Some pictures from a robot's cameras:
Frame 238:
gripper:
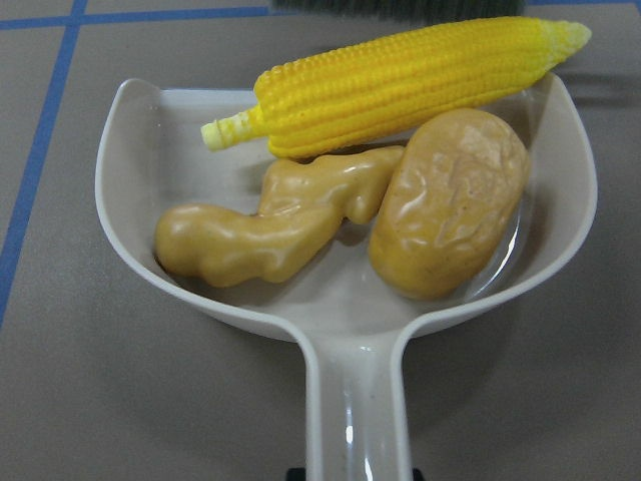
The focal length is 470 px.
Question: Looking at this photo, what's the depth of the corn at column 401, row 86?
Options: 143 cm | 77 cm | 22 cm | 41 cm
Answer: 22 cm

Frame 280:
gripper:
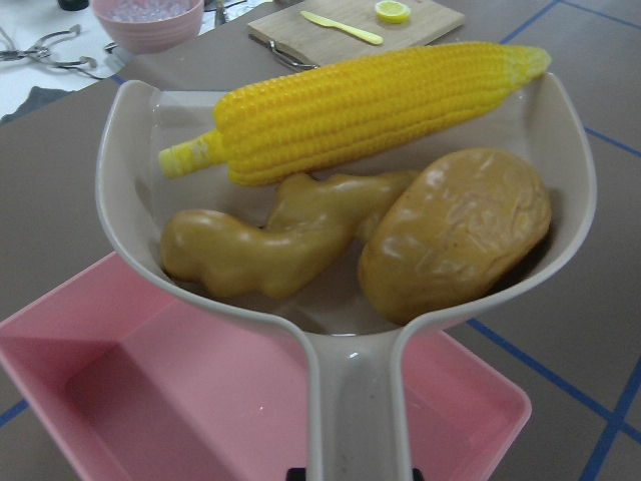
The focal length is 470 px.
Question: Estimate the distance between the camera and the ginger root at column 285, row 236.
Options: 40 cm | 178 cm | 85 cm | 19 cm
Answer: 19 cm

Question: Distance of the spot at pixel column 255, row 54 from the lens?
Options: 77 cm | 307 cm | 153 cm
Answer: 77 cm

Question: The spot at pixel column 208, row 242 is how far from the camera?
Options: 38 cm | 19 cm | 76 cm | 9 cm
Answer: 19 cm

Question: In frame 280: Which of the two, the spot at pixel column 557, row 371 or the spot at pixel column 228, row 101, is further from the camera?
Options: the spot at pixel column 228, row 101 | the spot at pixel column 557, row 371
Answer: the spot at pixel column 557, row 371

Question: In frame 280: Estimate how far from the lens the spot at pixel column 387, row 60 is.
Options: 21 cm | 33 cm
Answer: 21 cm

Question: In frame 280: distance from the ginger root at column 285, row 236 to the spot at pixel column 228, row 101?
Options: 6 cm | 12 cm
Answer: 6 cm

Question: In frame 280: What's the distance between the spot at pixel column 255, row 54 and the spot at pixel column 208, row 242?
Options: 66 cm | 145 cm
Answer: 66 cm

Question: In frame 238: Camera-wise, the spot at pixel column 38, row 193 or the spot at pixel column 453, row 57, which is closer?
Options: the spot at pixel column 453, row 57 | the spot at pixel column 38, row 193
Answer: the spot at pixel column 453, row 57

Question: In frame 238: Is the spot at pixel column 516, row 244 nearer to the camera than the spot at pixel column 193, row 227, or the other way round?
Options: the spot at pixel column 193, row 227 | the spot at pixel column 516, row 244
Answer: the spot at pixel column 193, row 227

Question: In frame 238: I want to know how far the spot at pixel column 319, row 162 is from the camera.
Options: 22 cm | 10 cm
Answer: 22 cm

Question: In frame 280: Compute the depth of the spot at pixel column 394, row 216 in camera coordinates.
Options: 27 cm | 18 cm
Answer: 18 cm

